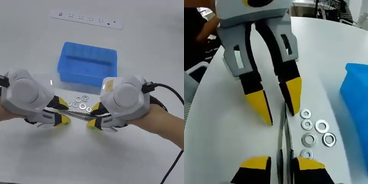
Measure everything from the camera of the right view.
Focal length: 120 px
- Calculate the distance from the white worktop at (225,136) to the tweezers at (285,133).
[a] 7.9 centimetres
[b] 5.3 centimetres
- [a] 7.9 centimetres
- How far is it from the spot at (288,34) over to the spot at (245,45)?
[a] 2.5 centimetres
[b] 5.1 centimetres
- [b] 5.1 centimetres
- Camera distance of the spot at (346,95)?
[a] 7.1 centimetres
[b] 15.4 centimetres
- [b] 15.4 centimetres
